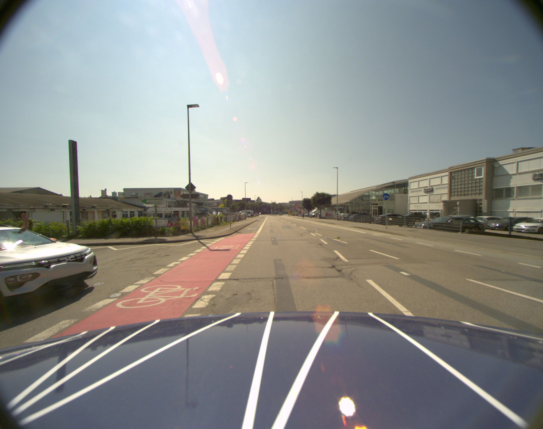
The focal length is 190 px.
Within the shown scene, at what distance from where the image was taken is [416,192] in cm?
3905

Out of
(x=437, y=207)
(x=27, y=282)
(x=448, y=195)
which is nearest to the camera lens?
(x=27, y=282)

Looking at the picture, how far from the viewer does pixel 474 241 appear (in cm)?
1019

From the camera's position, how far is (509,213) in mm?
24001

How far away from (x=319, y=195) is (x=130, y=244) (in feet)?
140

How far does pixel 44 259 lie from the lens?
356 cm

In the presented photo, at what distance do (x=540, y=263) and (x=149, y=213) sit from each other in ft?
196

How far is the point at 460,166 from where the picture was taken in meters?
28.9

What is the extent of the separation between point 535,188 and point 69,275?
126 feet

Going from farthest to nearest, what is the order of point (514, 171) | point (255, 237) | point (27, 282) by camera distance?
point (514, 171) → point (255, 237) → point (27, 282)

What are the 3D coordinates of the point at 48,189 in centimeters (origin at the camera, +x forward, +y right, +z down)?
(5440, -6396, -768)

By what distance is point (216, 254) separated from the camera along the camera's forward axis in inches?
305

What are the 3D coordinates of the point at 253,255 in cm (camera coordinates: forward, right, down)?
(736, -72, 149)

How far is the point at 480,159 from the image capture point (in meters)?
26.2

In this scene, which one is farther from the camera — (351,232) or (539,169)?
(539,169)

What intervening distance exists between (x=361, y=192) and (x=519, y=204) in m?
27.4

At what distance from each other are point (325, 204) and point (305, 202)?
14984 millimetres

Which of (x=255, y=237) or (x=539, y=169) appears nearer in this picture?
(x=255, y=237)

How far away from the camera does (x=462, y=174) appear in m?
30.5

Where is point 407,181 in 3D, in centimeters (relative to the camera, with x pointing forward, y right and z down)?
(4894, 3455, -895)

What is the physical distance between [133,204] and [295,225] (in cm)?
4707

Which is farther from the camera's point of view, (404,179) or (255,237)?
(404,179)

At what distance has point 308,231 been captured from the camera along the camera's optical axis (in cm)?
1548
